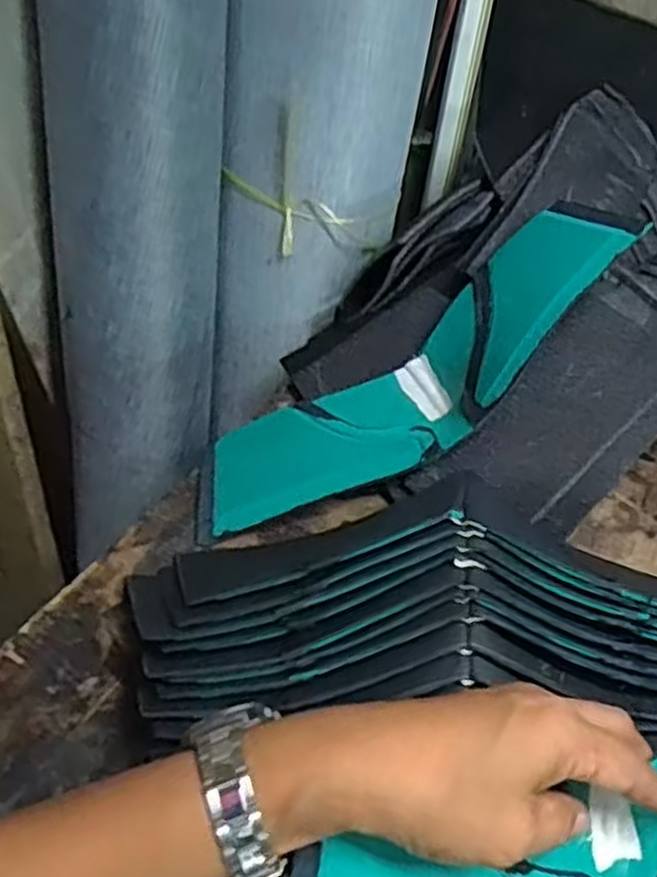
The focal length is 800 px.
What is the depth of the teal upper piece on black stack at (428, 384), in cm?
47.2
